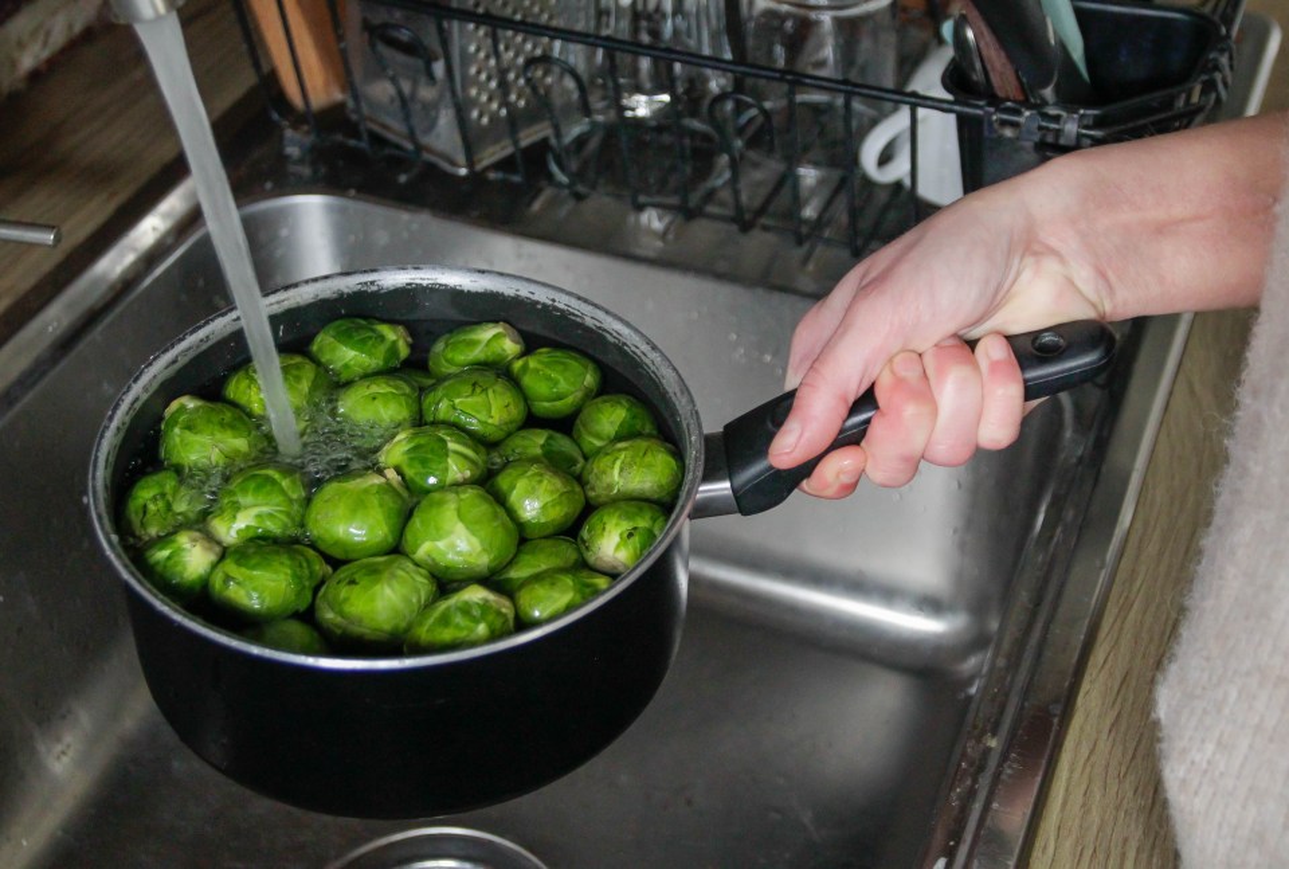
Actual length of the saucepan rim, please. 190 millimetres
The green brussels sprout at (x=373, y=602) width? 38 millimetres
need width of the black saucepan 158 millimetres
